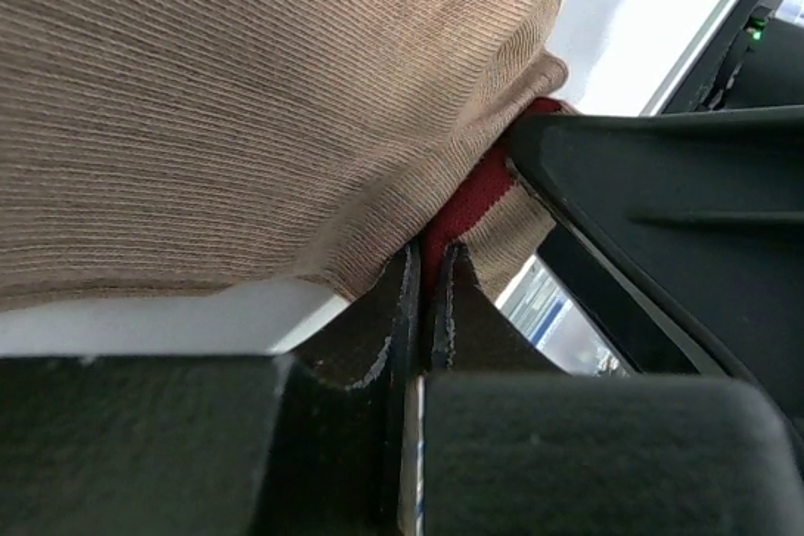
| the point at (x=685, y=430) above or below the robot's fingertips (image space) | below |
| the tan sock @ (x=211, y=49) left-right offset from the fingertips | left by 27 mm |
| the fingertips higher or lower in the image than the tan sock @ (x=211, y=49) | lower |
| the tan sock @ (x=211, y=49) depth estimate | 77 mm |
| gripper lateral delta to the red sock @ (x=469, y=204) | right by 8 mm |
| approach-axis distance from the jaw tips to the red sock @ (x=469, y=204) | 6 mm |
